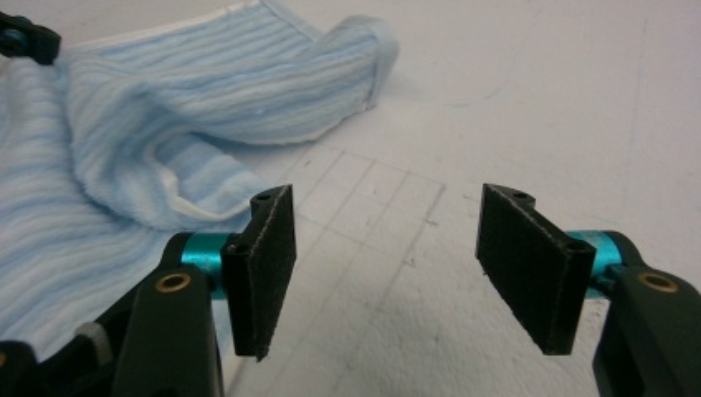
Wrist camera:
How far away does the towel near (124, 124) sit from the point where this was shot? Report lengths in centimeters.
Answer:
Approx. 18.3 cm.
